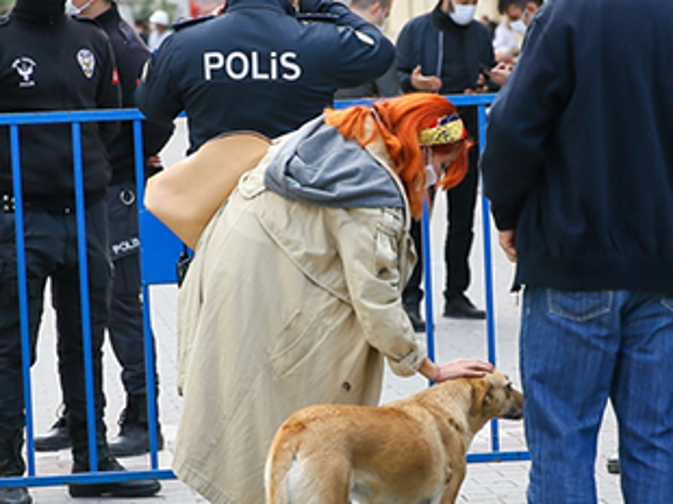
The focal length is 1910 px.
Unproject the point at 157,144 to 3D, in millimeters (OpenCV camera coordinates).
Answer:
(-689, -414, 7384)

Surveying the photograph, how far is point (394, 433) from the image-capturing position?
5583mm

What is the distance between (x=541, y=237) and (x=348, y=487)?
92 cm

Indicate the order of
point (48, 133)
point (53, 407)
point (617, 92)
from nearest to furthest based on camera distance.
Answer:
point (617, 92) → point (48, 133) → point (53, 407)

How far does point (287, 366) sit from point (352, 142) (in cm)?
73

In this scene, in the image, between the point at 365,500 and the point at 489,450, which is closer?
the point at 365,500

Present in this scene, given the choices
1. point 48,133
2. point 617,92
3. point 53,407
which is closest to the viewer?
point 617,92

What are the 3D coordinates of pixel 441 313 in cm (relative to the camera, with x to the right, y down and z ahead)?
(70, 41, 1269)

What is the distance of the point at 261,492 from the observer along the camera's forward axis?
5.99 m

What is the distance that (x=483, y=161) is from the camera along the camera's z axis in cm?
520

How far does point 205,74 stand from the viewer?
634 cm

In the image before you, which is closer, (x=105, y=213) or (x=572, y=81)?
(x=572, y=81)

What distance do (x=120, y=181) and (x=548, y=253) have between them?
11.8ft

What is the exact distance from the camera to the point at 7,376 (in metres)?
7.57

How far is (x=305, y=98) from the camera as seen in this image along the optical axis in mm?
6370

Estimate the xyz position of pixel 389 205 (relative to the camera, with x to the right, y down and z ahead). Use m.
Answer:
(0.16, -0.14, 5.79)

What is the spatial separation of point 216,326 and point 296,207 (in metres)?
0.47

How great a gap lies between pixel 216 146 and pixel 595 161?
1.59 metres

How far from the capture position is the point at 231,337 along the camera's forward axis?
5.98 meters

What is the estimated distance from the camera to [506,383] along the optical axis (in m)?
6.06

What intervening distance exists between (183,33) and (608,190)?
1910mm

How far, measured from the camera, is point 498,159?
517 cm

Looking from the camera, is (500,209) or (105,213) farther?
(105,213)
